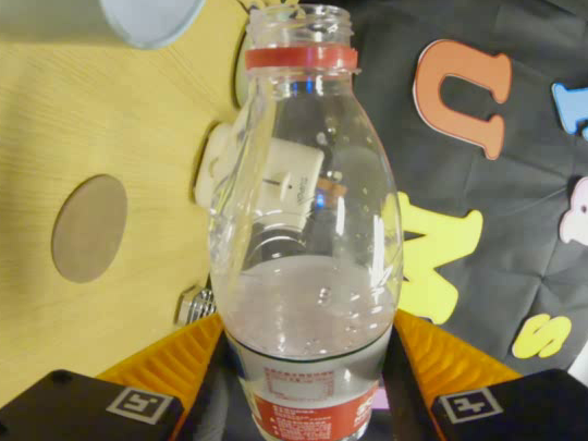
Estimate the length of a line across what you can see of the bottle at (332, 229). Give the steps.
True size ~ 5.6 cm
Endpoints: (210, 229), (401, 229)
Size in pixels = 401 - 210 = 191 px
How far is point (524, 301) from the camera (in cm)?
86.9
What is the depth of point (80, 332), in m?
0.292
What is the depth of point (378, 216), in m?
0.098
